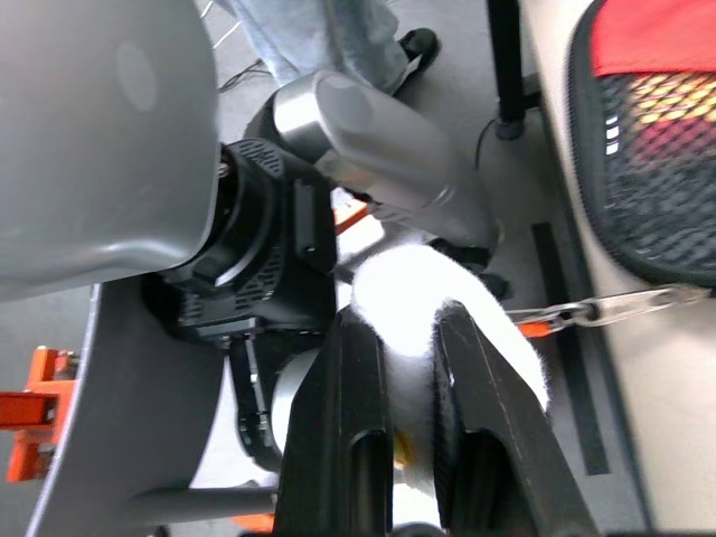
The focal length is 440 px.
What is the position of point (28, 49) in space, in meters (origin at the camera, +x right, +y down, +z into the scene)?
(-0.071, -0.048, 0.096)

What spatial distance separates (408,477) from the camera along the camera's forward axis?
0.270 ft

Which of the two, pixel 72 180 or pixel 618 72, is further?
pixel 618 72

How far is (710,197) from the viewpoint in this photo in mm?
151

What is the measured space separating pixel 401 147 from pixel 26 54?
31.0cm

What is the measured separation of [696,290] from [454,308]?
0.408ft

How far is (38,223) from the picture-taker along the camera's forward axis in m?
0.103

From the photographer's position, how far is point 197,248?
0.132 m

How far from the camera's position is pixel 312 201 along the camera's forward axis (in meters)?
0.174

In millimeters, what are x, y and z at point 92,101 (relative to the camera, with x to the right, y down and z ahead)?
(-63, -40, 105)

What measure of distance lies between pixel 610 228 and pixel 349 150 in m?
0.209

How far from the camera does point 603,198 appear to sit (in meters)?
0.173

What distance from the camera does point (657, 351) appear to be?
0.517 feet

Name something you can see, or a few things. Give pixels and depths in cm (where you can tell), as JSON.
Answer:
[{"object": "white fluffy ball charm", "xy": [408, 281], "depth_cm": 8.6}, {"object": "metal chain", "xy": [603, 309]}]

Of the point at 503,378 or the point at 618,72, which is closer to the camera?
the point at 503,378

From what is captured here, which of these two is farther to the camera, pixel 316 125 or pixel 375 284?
pixel 316 125

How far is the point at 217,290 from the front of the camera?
157 millimetres

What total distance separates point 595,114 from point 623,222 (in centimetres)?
4.8
